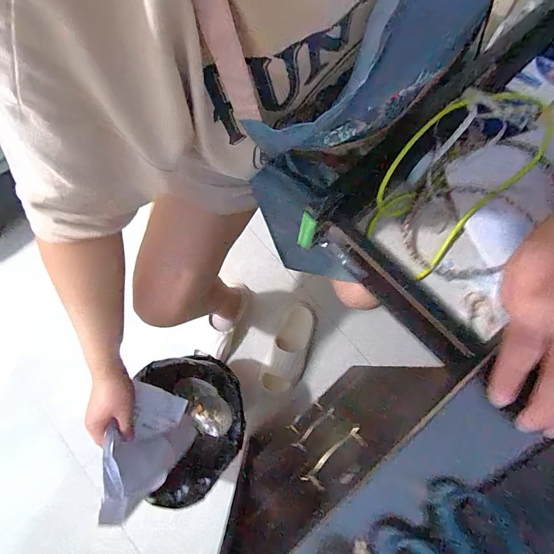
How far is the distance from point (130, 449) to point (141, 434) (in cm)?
3.2

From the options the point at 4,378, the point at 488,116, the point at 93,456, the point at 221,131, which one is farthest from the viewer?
the point at 4,378

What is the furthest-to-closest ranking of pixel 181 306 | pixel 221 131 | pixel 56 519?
pixel 56 519 > pixel 181 306 > pixel 221 131

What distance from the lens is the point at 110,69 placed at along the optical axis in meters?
0.201

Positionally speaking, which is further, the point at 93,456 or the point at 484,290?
the point at 93,456

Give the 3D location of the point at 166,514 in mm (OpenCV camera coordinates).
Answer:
(-319, 681, 905)

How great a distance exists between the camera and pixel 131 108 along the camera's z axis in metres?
0.231

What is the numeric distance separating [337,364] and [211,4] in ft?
2.842

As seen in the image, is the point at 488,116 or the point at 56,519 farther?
the point at 56,519

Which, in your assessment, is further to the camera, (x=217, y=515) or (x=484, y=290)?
(x=217, y=515)

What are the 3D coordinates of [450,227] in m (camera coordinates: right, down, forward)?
(0.227, -0.063, 0.452)

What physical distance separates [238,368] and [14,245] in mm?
803

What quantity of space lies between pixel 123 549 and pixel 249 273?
2.688ft

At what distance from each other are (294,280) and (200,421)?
47.3cm

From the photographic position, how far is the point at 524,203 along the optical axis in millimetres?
443

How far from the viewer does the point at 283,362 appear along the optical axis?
91.3 cm

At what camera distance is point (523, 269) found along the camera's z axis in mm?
248

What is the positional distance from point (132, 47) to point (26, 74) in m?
0.062

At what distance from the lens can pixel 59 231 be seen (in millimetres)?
330

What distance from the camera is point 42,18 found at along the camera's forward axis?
0.541 ft

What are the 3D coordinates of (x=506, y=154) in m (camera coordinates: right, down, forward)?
(0.293, -0.156, 0.450)

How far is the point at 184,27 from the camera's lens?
18.5 cm

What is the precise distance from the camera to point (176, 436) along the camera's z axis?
0.549 m
